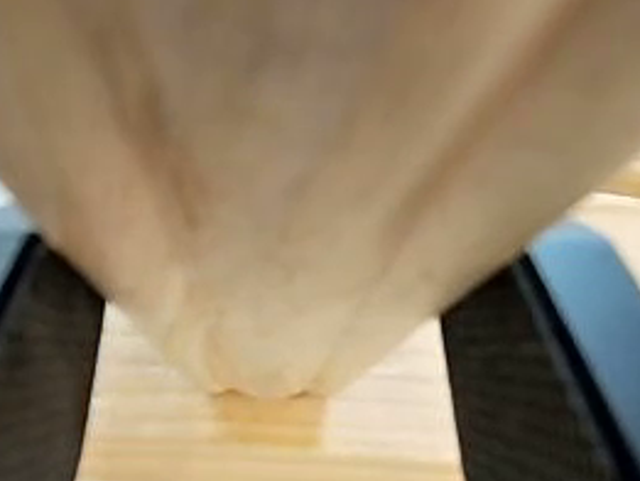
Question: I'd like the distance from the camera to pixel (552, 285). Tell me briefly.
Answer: Estimated at 7.1 cm.

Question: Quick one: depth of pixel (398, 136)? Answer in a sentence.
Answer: It's 6.1 cm away.

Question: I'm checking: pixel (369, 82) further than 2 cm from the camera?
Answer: Yes

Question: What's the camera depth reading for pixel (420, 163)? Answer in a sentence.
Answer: I'd estimate 6.3 cm.

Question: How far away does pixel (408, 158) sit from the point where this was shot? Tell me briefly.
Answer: Somewhere near 6.3 cm.

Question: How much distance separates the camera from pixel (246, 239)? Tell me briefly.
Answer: Roughly 7.1 cm.

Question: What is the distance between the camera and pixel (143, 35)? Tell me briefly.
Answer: About 5.3 cm.

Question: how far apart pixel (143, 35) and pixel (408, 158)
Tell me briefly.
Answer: Around 2.4 cm.

